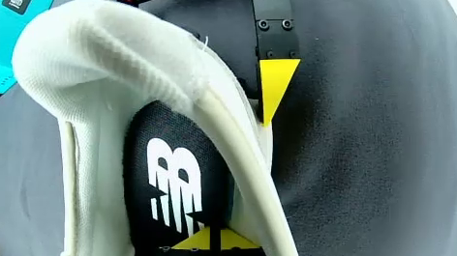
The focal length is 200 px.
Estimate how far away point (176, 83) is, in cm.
5.1
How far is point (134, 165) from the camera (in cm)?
9.7
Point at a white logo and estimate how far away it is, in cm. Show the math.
Location: (182, 190)
Endpoints: (155, 187), (200, 185)
Apparent size = sqrt((200 - 155)**2 + (187 - 185)**2) = 45 px
Physical size ~ 2.3 cm
Depth = focal length * physical size / apparent size = 200 * 2.3 / 45 = 10.2 cm
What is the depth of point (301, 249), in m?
0.121
